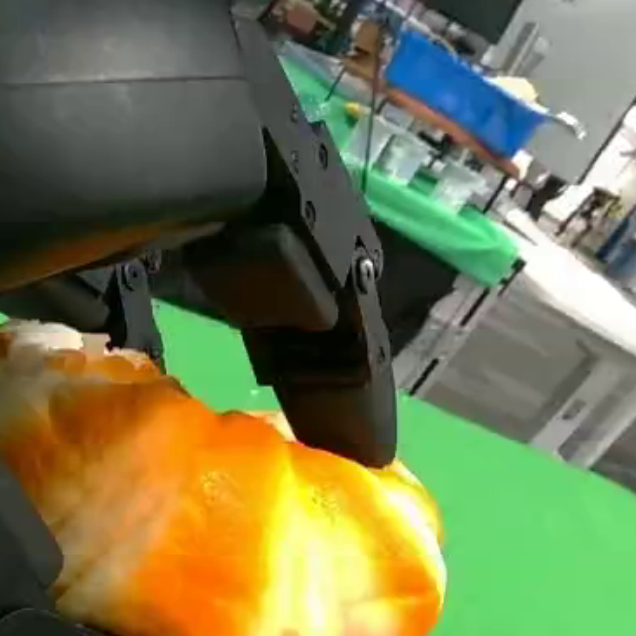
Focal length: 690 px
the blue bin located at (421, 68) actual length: 22.4 centimeters
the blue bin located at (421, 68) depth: 94.3 centimeters
